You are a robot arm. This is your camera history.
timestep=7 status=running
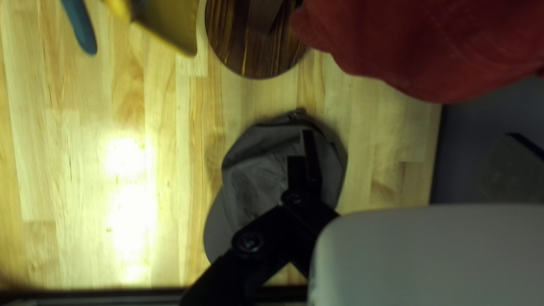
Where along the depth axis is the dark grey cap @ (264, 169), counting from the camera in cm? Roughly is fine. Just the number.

41

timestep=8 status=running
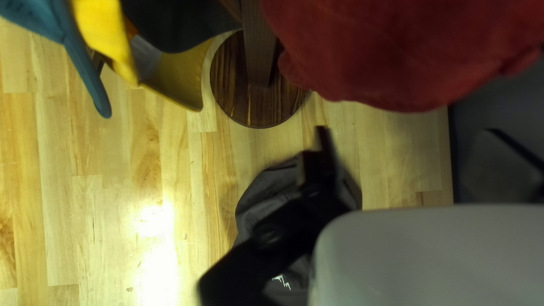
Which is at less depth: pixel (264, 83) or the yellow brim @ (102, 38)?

yellow brim @ (102, 38)

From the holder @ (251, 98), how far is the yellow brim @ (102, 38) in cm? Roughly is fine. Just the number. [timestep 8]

29

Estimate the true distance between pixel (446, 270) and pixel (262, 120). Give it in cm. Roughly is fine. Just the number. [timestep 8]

42

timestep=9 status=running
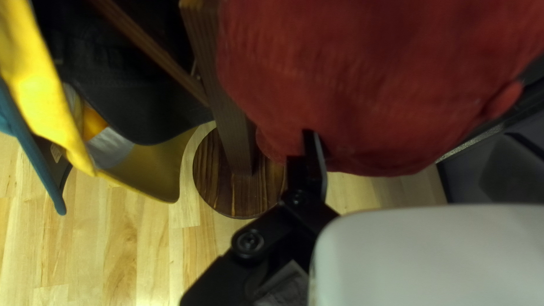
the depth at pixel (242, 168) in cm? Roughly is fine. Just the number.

42

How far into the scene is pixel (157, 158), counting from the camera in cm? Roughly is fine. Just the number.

32

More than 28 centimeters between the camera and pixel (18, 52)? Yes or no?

no

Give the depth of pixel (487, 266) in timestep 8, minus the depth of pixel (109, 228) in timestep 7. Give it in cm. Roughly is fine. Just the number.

-42

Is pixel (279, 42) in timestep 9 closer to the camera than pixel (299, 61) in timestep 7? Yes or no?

yes

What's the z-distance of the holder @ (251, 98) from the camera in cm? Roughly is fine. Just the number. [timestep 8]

47

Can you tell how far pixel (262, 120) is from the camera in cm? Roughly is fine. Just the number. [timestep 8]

47

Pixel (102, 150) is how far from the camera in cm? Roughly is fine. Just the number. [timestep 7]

46

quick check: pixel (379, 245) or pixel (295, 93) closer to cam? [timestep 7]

pixel (379, 245)

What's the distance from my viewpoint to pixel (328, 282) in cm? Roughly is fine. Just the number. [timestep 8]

6

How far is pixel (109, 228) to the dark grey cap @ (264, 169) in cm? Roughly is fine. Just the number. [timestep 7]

27

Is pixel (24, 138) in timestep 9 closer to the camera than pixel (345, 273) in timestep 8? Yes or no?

no

